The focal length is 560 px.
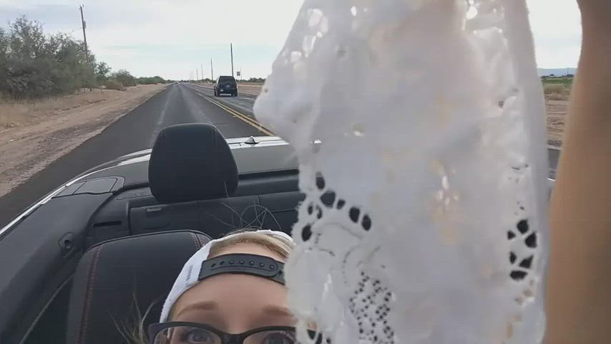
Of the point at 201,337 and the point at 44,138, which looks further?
the point at 44,138

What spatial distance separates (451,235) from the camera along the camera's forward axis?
691 millimetres

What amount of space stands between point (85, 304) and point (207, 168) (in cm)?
109

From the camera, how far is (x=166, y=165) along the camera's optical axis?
10.2 ft

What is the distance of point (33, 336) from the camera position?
258 cm

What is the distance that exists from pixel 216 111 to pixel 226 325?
2424 centimetres

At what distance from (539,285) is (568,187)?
0.76ft

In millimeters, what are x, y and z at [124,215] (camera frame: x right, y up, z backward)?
(-1071, -257, -3342)

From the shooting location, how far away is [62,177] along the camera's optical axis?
9.45 metres

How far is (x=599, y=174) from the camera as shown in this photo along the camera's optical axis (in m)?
0.82

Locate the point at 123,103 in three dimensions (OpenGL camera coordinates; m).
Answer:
(-12.75, 4.78, -39.47)

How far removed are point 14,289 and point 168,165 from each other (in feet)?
3.20

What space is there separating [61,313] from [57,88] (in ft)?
159

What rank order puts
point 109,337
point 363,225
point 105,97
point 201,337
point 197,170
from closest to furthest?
point 363,225 → point 201,337 → point 109,337 → point 197,170 → point 105,97

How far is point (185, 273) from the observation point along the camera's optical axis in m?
1.80

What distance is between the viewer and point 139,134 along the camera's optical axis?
16.1 meters

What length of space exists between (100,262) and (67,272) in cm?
62

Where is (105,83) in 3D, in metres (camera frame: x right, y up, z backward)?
(-26.96, 11.91, -76.00)

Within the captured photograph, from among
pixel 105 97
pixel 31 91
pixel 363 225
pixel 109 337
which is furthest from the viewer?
pixel 105 97

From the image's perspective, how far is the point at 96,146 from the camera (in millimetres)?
13594

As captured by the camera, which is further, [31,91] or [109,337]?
[31,91]

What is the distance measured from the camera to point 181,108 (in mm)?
29391

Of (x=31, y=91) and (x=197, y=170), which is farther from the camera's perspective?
(x=31, y=91)
